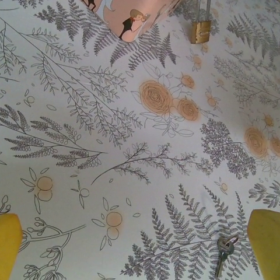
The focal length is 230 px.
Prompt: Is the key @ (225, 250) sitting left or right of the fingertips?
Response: right

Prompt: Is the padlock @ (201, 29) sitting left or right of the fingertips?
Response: right

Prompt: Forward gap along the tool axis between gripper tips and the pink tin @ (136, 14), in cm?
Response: approx. 17.8 cm

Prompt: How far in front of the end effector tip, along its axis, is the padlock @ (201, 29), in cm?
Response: approx. 25.1 cm

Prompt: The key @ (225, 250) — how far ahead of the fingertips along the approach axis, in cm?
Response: approx. 7.2 cm

